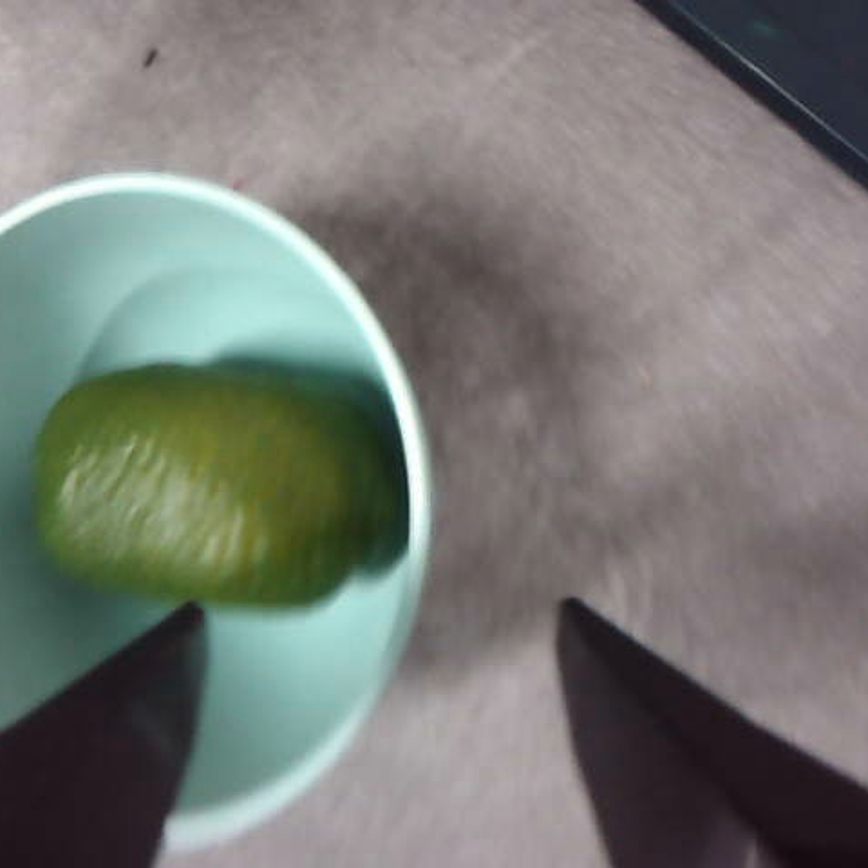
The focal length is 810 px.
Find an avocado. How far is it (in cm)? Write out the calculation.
Position in the image: (208, 487)
Edges: (220, 362), (220, 604)
Apparent size = 604 - 362 = 242 px
Actual size: about 5.0 cm
Depth = focal length * actual size / apparent size = 810 * 5.0 / 242 = 16.7 cm
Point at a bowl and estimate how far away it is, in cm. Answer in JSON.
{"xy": [2, 288], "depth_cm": 16.9}
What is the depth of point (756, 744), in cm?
8.1
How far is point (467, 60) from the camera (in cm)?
18.9
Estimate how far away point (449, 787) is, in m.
0.188
